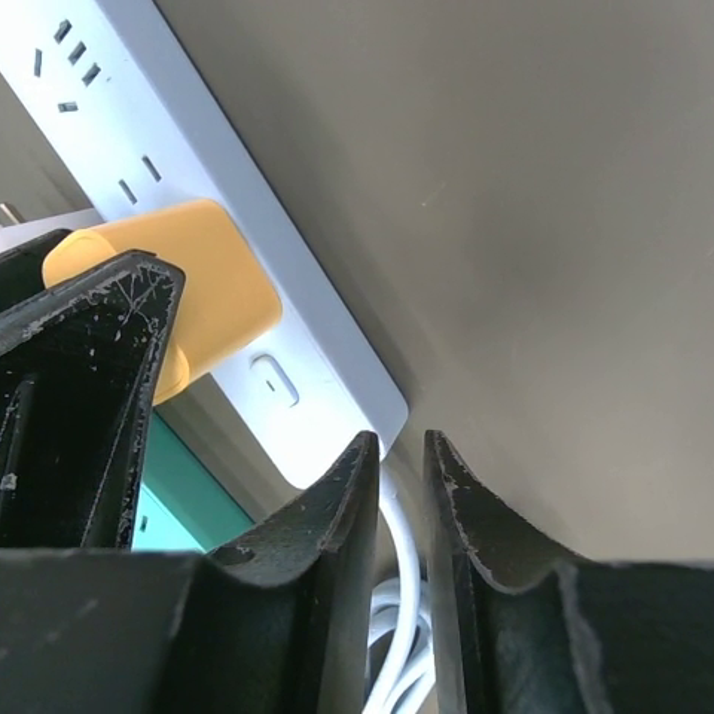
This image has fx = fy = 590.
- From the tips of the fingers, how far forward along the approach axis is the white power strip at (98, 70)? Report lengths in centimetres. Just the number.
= 8.3
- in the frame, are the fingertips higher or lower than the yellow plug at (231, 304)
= Lower
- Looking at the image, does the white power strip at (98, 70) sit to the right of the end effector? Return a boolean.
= False
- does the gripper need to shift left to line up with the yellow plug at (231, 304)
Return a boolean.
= True
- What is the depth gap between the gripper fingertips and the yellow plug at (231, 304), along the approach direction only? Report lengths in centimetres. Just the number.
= 2.9
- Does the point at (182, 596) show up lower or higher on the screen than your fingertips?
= Lower
